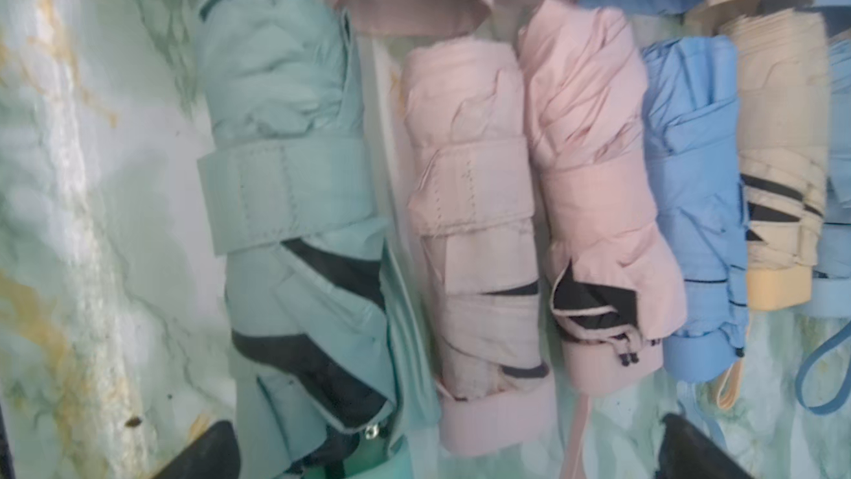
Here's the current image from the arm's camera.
(1) How much more forward travel do the fingers need to be level with the light blue umbrella at (329, 361)?
Solution: 1.5 inches.
(2) In this wrist-cam shot, is the light blue umbrella at (329, 361) on the left or the right side of the fingers?
Solution: Left.
